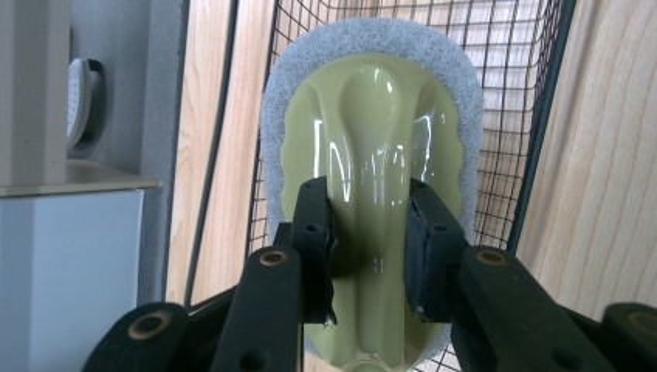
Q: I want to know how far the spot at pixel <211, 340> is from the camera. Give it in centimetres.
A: 7 cm
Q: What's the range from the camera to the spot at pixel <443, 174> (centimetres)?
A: 11 cm
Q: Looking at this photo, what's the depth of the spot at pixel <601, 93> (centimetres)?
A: 18 cm
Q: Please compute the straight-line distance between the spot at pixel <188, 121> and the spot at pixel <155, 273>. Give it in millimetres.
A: 1174 mm
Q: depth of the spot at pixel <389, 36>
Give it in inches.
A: 4 in
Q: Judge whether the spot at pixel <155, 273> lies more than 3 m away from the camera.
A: no
